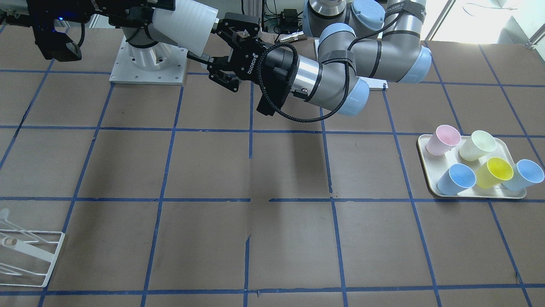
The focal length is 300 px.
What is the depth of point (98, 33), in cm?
116.2
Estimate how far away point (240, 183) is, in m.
0.872
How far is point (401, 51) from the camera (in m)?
0.581
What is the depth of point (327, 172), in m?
0.908
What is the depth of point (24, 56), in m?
1.080
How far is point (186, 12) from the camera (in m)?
0.445
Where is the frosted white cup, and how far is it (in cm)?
(188, 26), 44.8 cm
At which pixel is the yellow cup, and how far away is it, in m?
(496, 170), 0.885 m
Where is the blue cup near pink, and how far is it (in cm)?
(459, 177), 87.6 cm
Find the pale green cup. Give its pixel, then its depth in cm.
(480, 143), 93.3 cm
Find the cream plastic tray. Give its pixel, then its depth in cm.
(448, 175), 84.4 cm
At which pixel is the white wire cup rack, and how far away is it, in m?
(25, 248), 0.648 m
